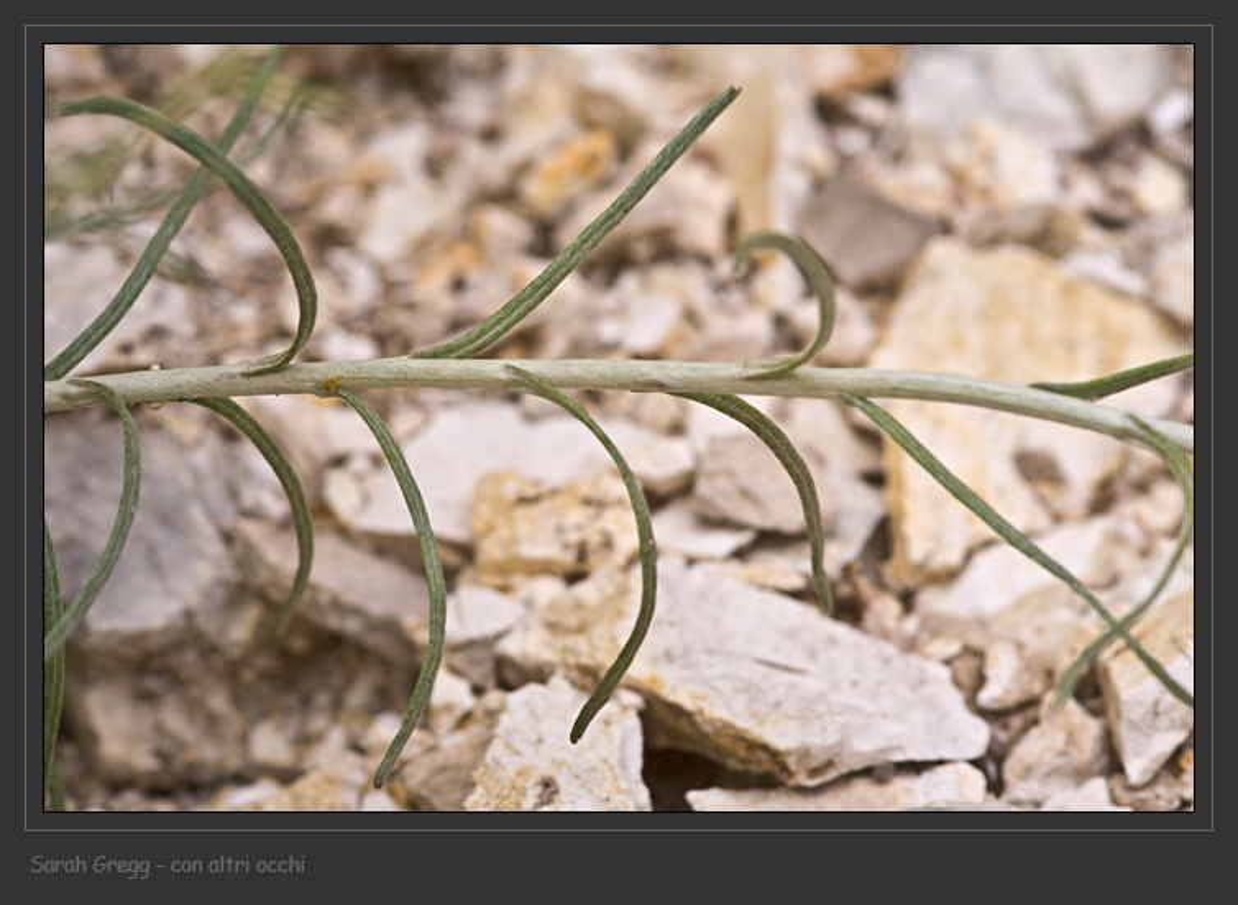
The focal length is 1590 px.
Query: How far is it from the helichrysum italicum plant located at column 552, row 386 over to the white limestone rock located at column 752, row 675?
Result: 3.0 cm
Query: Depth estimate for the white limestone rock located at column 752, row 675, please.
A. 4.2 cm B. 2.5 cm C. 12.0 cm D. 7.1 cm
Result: C
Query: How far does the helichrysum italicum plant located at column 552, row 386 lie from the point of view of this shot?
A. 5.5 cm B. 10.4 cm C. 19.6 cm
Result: B
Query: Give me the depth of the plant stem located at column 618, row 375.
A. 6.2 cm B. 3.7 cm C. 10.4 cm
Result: C
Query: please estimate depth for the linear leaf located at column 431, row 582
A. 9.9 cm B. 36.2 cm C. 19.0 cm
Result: A
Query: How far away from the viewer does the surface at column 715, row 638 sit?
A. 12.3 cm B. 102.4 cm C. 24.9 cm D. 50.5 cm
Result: A
